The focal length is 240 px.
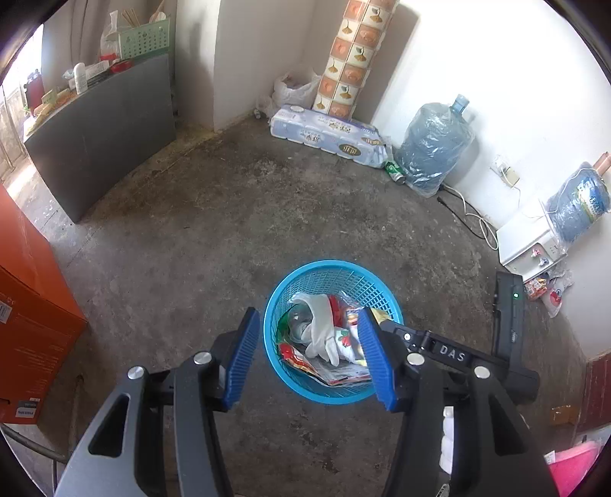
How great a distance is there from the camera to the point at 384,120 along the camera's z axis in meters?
1.001

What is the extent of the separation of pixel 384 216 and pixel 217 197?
1.928 ft

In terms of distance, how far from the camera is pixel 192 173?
2.374 feet

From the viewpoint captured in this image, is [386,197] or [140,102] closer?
[140,102]

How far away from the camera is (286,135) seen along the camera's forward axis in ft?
2.918

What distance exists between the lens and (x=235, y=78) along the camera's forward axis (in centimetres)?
71.4

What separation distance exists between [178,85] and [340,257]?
970 mm

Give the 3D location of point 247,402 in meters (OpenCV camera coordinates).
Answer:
(-0.132, 0.332, 0.453)

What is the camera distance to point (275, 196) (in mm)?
750

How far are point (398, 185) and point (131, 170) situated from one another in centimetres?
110.2

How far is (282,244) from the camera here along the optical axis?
0.671m

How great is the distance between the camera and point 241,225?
0.669 m

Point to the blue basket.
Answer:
(301, 386)

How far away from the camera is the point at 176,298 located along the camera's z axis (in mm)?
527

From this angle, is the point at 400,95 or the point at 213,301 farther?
the point at 400,95

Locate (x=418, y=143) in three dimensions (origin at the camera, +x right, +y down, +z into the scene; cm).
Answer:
(46.7, -46.9, 81.1)

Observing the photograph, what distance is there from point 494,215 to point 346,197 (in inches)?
36.40

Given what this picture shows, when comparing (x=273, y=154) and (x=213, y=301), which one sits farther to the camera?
(x=273, y=154)
